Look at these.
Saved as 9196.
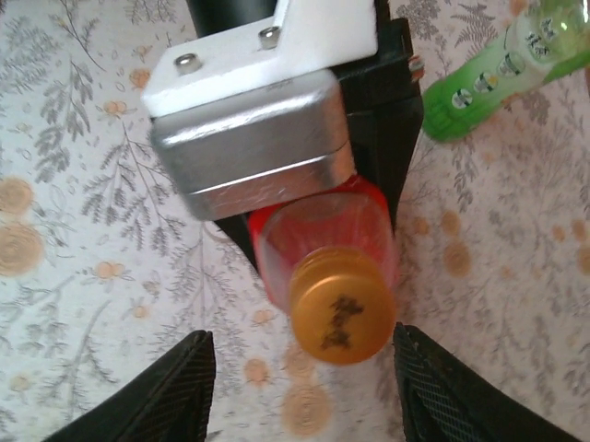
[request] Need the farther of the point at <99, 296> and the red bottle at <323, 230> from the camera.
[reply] the point at <99, 296>
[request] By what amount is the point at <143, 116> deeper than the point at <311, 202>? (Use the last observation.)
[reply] around 7.0 inches
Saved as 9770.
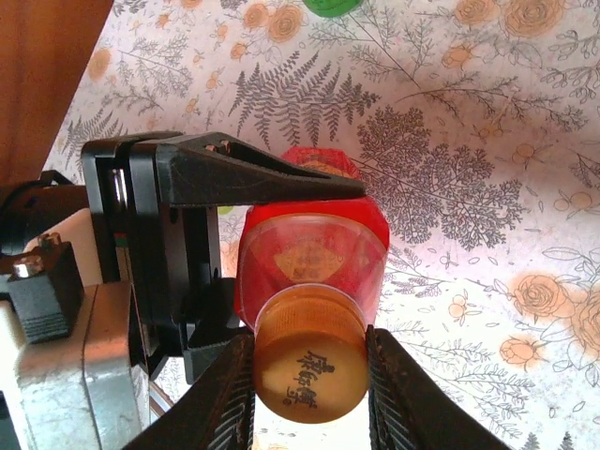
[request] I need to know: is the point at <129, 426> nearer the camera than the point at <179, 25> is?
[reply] yep
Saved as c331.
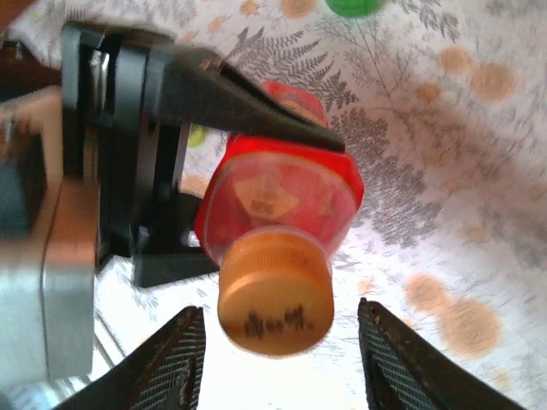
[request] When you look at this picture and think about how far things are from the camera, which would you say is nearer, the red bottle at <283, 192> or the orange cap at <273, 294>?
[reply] the orange cap
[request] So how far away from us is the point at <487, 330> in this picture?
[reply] around 10.6 inches
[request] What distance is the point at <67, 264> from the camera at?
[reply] around 2.8 inches
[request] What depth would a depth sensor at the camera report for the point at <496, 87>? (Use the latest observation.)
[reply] around 11.9 inches
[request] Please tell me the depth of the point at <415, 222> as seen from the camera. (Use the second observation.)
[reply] around 11.0 inches
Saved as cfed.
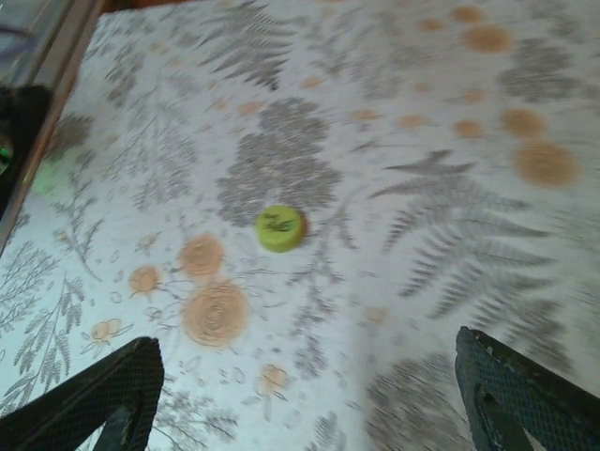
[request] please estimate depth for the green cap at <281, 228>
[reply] around 9.1 inches
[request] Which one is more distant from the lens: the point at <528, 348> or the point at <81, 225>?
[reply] the point at <81, 225>
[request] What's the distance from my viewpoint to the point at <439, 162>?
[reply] around 10.1 inches
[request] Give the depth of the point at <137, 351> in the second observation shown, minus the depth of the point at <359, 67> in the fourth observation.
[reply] -9.0 inches
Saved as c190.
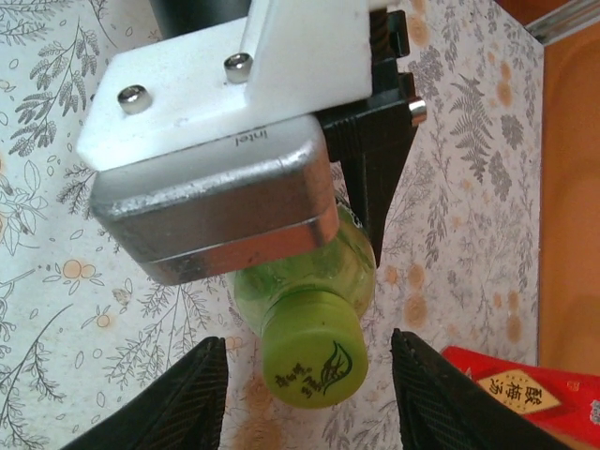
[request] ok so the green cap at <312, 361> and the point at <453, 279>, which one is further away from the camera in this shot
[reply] the point at <453, 279>
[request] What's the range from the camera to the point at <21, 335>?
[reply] around 9.2 inches
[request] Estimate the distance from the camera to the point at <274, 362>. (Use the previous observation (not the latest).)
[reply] around 7.8 inches
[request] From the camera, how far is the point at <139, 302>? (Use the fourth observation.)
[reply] around 8.9 inches
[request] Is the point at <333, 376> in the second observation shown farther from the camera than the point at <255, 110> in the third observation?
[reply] nope
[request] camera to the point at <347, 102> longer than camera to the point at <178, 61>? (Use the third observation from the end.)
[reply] yep
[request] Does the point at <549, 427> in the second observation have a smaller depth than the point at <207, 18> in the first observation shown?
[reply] nope
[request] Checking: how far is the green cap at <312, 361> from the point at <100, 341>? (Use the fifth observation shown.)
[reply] around 8.5 inches
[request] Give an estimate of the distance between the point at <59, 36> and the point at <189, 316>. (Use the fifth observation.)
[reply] around 9.0 inches
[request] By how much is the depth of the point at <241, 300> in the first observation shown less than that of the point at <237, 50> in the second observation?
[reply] 3.0 inches
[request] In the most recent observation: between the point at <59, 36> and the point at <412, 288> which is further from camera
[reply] the point at <412, 288>
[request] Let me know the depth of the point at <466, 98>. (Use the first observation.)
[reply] around 13.5 inches
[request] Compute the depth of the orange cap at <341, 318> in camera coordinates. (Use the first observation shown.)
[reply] around 3.9 inches
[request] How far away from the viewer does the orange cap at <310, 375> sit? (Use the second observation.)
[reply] around 3.4 inches
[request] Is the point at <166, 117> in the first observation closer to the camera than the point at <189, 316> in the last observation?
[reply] yep
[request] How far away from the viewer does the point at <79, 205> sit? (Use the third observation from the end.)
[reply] around 3.3 inches
